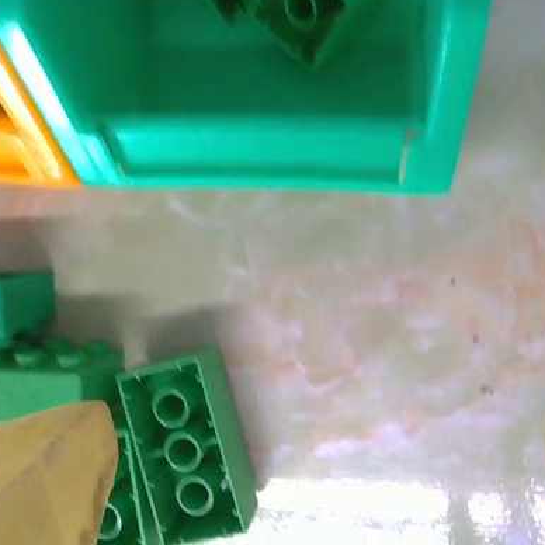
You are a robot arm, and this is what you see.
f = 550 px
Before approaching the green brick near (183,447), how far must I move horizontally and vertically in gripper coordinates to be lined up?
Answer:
5.1 centimeters to the left; 8.8 centimeters down
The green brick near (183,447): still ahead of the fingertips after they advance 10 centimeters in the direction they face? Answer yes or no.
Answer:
no
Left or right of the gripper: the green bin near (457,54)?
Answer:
right
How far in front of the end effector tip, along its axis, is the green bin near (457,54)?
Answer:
6.5 centimeters
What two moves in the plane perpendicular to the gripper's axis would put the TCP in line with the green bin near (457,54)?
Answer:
3.1 centimeters to the right; 5.1 centimeters up
